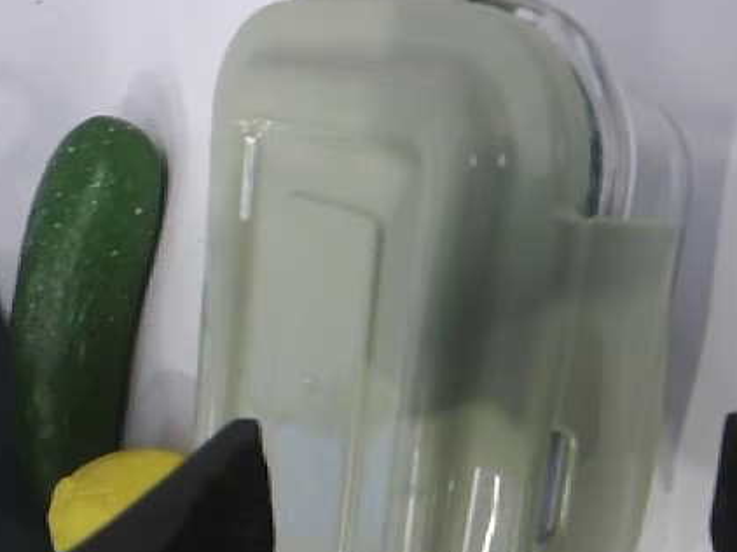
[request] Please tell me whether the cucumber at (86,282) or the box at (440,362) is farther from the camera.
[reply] The cucumber
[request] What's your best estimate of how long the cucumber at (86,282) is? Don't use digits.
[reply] Fifteen centimetres
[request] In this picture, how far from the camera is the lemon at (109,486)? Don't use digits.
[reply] Twenty-eight centimetres
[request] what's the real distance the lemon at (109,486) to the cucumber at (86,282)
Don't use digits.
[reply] Seven centimetres
